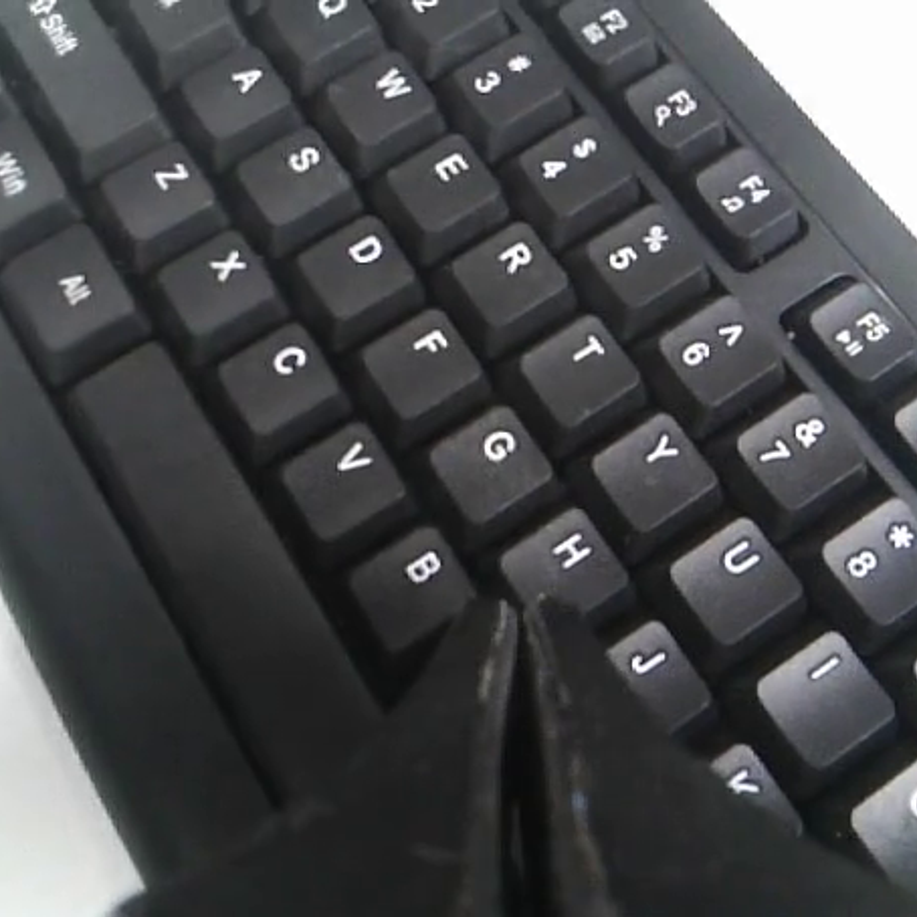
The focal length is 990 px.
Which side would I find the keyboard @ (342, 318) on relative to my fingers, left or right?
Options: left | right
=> left
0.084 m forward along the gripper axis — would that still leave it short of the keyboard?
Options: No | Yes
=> No
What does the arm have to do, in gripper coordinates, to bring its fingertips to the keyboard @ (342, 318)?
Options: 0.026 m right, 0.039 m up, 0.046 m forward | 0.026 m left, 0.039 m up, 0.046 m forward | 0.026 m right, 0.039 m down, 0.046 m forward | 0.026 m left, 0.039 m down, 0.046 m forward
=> 0.026 m left, 0.039 m up, 0.046 m forward
